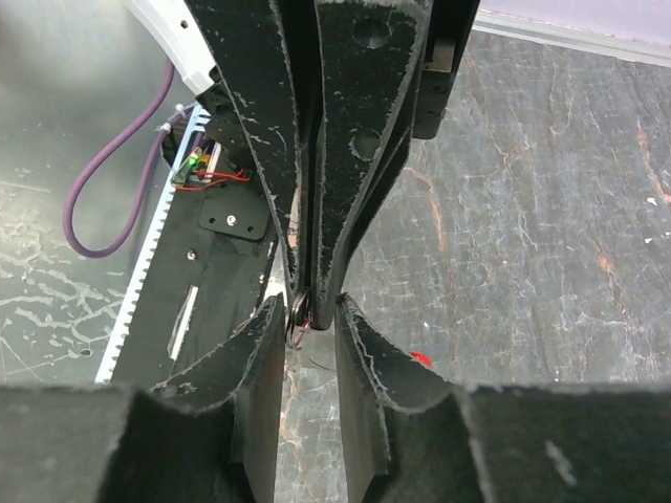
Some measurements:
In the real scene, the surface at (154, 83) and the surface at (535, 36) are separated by 0.460 m, point to point.
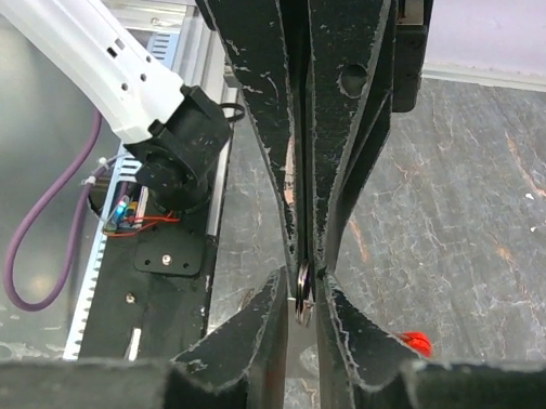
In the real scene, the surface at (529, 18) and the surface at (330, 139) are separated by 0.669 m, point to point.
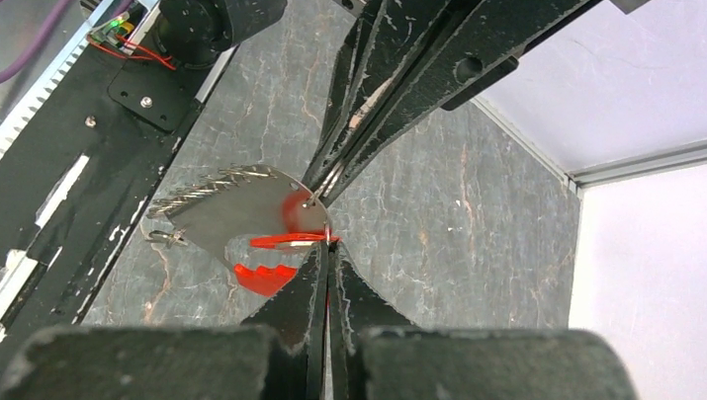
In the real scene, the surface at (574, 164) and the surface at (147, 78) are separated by 0.825 m, point to point.
